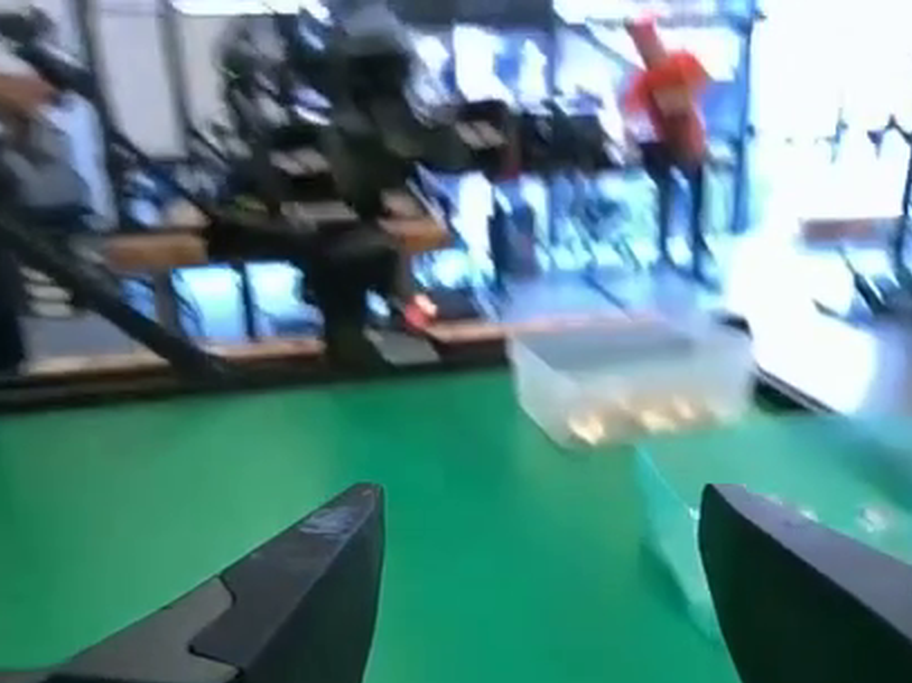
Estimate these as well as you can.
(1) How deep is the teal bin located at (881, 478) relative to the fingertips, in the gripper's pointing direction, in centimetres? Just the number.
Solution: 31.9
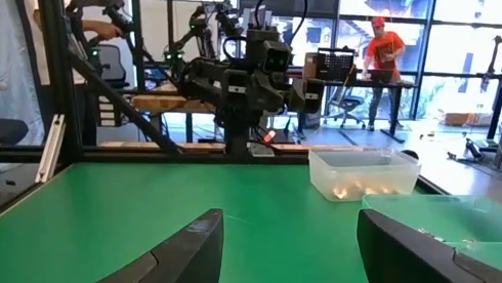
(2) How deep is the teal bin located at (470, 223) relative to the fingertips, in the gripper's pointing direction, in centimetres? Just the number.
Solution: 31.4
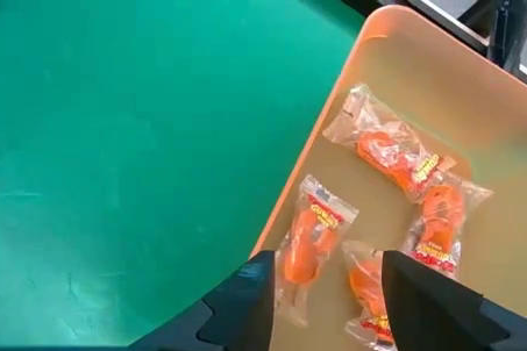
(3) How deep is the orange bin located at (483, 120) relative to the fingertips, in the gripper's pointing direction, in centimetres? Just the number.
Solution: 12.6
